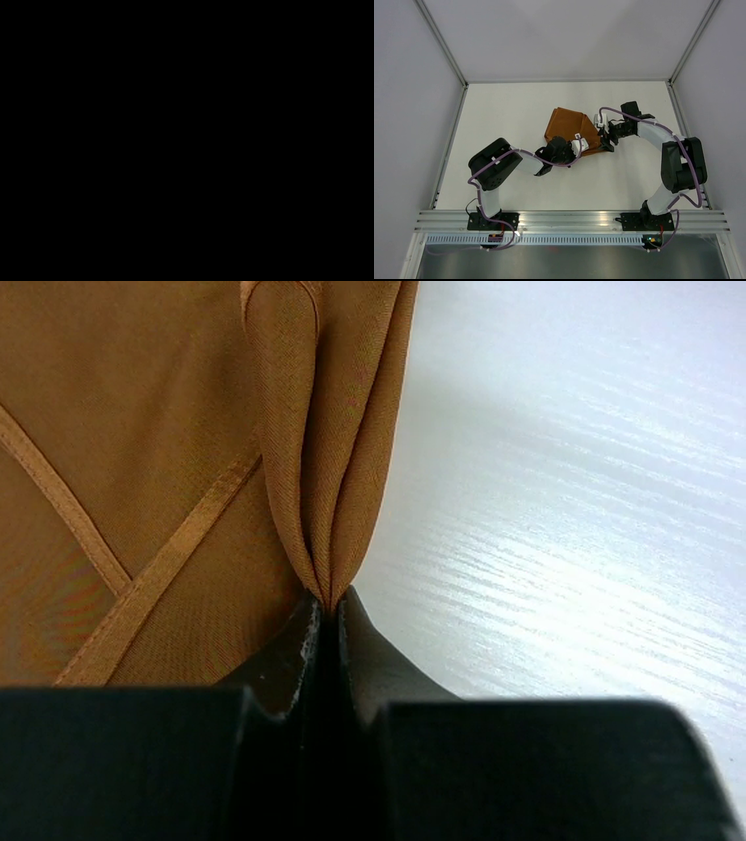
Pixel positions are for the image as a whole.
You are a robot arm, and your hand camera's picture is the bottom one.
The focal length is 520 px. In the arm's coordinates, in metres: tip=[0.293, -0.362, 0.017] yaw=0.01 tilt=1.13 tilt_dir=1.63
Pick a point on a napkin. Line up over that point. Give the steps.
Napkin: pixel (104, 413)
Going straight down, the gripper lands at: (327, 598)
Gap right in the picture ≈ -0.077 m
Gap up in the picture ≈ 0.065 m
Picture right, in the arm's axes = (cos(yaw), sin(yaw)) = (cos(0.01), sin(0.01)) = (1.000, 0.010)
Picture up, in the arm's axes = (-sin(yaw), cos(yaw)) = (-0.010, 1.000)
Move = gap right × picture right + gap up × picture up = -0.077 × (1.000, 0.010) + 0.065 × (-0.010, 1.000) = (-0.078, 0.064) m
Target = tip + move = (0.293, -0.362) + (-0.078, 0.064) = (0.215, -0.298) m
Distance to move = √((-0.078)² + 0.064²) = 0.101 m
Already lined up (within 0.02 m)? 0.101 ≥ 0.02, so no
